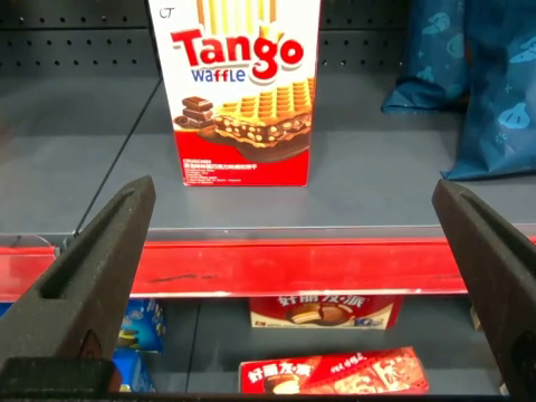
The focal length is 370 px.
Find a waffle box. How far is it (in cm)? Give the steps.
Position in the image: (239, 91)
Endpoints: (166, 93), (314, 93)
Apparent size = 314 − 166 = 148 px
Actual size ≈ 10.5 cm
Depth = focal length × actual size / apparent size = 370 × 10.5 / 148 = 26.2 cm
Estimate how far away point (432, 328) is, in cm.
65.2
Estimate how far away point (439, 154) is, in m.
0.338
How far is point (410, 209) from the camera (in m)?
0.279
